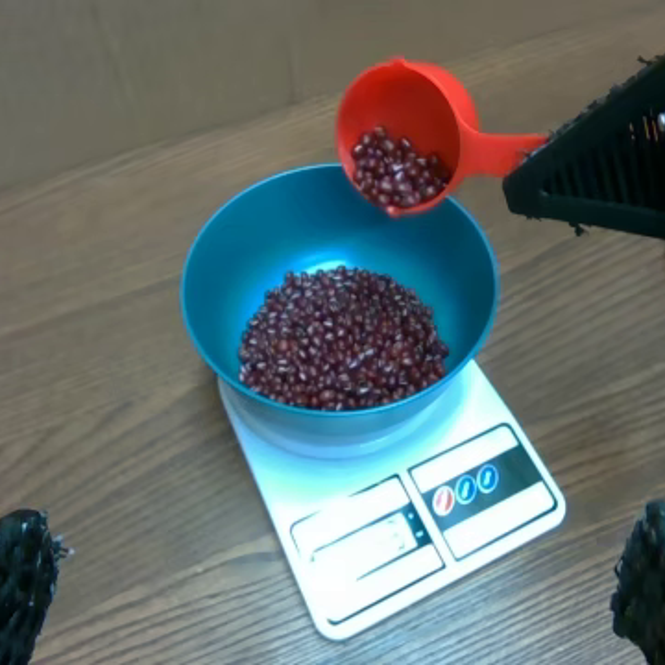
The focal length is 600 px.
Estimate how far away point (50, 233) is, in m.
0.48
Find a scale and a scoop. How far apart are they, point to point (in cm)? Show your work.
Scale: at (401, 507), depth ≈ 33.1 cm
Scoop: at (409, 98), depth ≈ 27.2 cm
Offset in the image plane ≈ 20.2 cm
Depth offset = 33.1 - 27.2 = 5.9 cm
Straight-line distance = √(offset in the image plane² + depth offset²) = √(20.2² + 5.9²) = 21.0 cm
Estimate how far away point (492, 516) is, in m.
0.33
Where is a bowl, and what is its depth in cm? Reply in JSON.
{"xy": [298, 224], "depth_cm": 37.9}
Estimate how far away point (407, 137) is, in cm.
28.4
